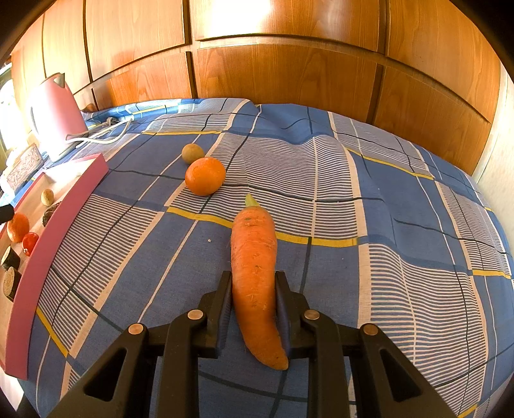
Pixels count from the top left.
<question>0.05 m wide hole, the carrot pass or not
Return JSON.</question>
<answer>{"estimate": true}</answer>
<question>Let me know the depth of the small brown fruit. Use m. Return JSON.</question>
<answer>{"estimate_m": 0.209}</answer>
